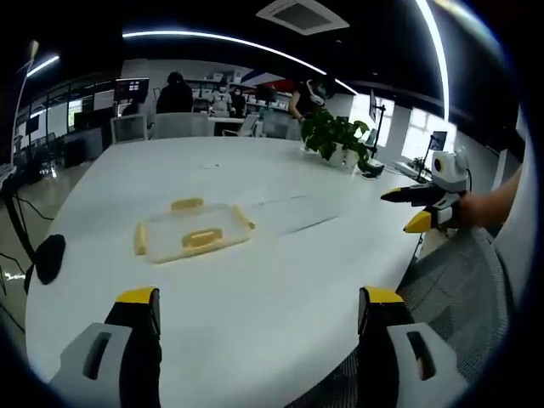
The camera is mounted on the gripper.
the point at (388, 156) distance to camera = 4.810 metres
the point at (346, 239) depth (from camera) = 0.333 metres
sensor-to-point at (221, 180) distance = 0.480 metres
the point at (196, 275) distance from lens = 0.208 metres
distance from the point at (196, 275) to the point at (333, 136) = 0.796 metres
